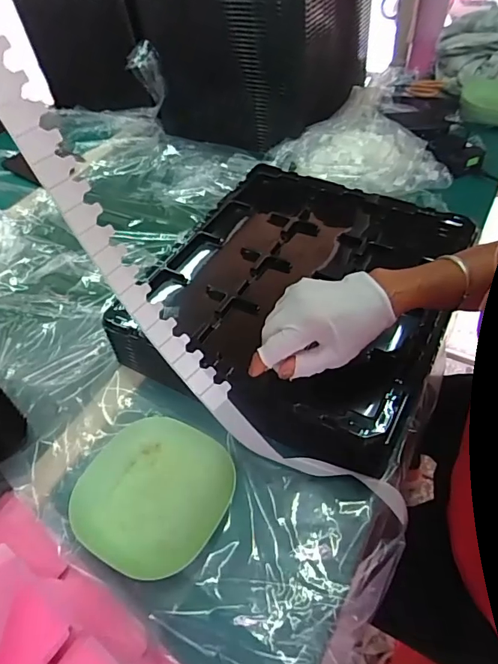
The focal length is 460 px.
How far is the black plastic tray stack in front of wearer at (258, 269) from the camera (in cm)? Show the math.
Edges: (109, 307), (415, 402)
Physical size ≈ 41.9 cm
Size in pixels = √((415 - 109)² + (402 - 307)²) = 320 px
Distance from the camera = focal length · physical size / size in pixels = 460 · 41.9 / 320 = 60.2 cm
